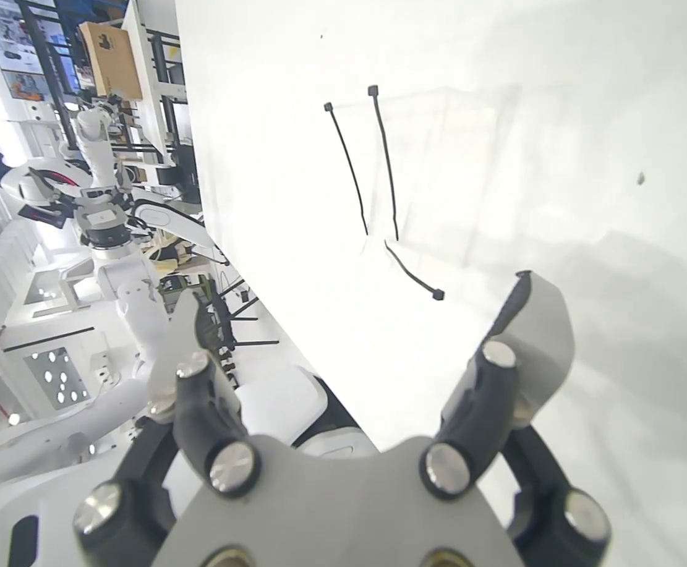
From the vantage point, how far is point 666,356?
0.109 meters

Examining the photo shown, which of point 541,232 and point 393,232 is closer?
point 541,232

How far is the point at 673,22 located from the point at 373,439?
1.098ft

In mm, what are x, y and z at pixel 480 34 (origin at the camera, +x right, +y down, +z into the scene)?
(69, -124, 134)

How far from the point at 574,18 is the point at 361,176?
0.470 ft

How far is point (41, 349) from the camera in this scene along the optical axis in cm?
400.3

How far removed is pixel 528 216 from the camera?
0.451 ft

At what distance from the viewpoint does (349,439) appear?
0.594 m

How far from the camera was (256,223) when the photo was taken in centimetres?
44.0

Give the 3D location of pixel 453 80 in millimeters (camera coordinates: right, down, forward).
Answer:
(62, -113, 150)

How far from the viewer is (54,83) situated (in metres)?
1.699

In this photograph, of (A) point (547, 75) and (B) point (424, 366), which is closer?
(A) point (547, 75)

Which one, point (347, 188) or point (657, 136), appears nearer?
point (657, 136)

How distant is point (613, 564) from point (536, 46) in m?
0.254

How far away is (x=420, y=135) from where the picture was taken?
6.87 inches

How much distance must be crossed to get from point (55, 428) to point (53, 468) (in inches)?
2.91

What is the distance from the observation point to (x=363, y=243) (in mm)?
242

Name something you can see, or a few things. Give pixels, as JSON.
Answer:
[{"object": "zip ties", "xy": [389, 164]}]
